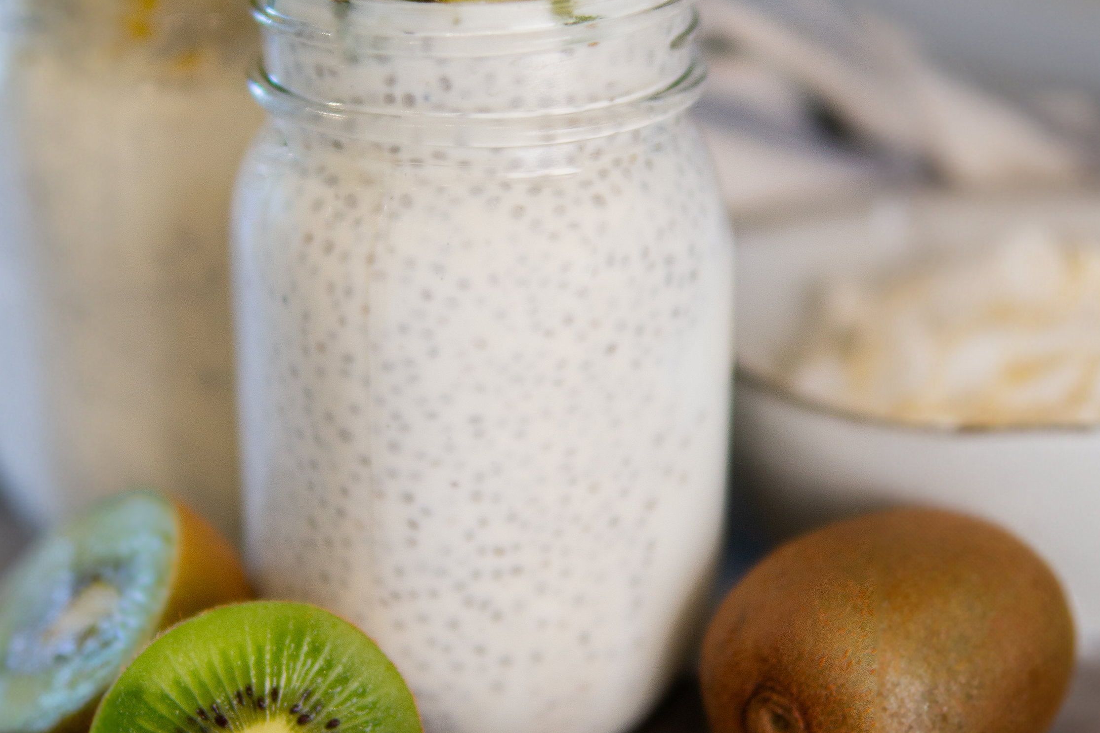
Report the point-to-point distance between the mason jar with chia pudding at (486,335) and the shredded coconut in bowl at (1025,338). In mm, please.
116
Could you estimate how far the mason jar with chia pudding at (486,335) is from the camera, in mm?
378
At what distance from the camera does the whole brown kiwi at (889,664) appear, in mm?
377
